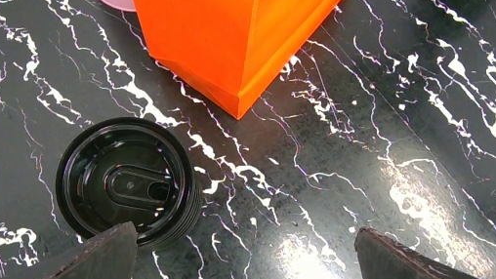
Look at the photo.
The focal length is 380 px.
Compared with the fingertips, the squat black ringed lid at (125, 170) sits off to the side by 9 cm to the left.
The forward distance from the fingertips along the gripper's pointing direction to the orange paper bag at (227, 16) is 14 cm.
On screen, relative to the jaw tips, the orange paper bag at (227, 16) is higher.
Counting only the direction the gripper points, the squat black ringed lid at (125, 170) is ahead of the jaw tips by 10 cm.
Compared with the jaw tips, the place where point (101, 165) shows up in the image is higher.
